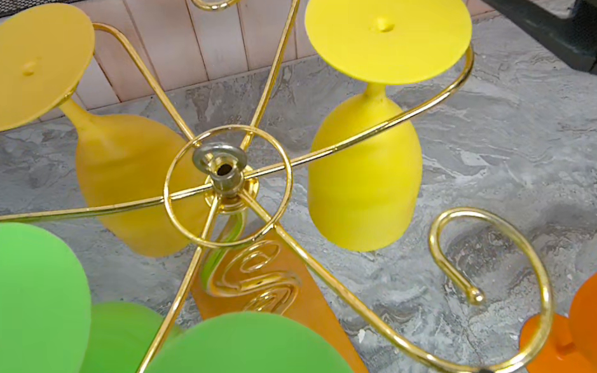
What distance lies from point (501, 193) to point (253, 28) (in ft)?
1.255

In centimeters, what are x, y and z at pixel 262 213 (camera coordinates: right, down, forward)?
(-1.5, 1.0, 17.9)

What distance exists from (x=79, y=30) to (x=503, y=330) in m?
0.460

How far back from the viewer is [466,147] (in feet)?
1.813

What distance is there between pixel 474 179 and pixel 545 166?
0.093 metres

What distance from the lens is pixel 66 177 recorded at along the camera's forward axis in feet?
1.838

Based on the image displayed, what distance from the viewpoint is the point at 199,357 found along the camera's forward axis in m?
0.132

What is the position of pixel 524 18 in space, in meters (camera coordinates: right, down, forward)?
(0.104, -0.073, 0.192)

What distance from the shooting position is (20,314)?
14.3 cm

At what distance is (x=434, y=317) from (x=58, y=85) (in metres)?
0.411

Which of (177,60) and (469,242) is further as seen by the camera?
(177,60)

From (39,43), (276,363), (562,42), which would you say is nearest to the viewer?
(276,363)

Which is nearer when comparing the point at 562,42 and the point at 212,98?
the point at 562,42

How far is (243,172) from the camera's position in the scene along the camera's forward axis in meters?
0.183

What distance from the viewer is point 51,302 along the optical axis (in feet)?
0.473

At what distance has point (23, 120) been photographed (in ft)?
0.638

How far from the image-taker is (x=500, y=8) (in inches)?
7.84
